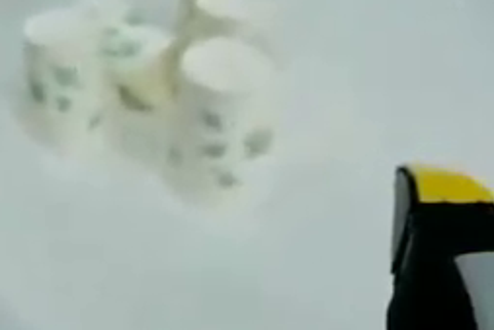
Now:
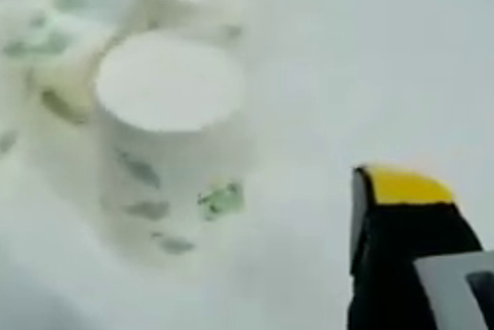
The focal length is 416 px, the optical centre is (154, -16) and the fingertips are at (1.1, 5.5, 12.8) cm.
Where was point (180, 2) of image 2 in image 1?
[231, 20]
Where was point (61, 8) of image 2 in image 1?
[130, 22]
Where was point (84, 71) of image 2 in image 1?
[152, 70]
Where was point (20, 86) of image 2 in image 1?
[104, 81]
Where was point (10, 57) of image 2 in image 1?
[98, 58]
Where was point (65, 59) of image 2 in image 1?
[135, 62]
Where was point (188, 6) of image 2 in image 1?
[236, 22]
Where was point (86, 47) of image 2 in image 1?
[150, 53]
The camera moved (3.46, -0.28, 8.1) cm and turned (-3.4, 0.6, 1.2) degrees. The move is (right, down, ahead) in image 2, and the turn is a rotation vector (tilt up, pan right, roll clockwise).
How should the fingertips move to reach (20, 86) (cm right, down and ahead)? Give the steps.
Match in image 1: (104, 81)
Lens distortion: too large to triangulate
Depth by eye ≈ 19.0 cm
Right of the camera ≈ -6.5 cm
Down from the camera ≈ 5.0 cm
From the fingertips = (right, down, depth) - fingertips = (-6.5, 5.0, 19.0) - (1.1, 5.5, 12.8) = (-7.6, -0.5, 6.2) cm
Is that point where the fingertips would close? no
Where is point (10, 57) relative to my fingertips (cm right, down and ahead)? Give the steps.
Match in image 1: (98, 58)
Lens distortion: too large to triangulate
Depth by eye ≈ 18.1 cm
Right of the camera ≈ -6.6 cm
Down from the camera ≈ 3.4 cm
From the fingertips = (right, down, depth) - fingertips = (-6.6, 3.4, 18.1) - (1.1, 5.5, 12.8) = (-7.7, -2.1, 5.3) cm
Is that point where the fingertips would close? no
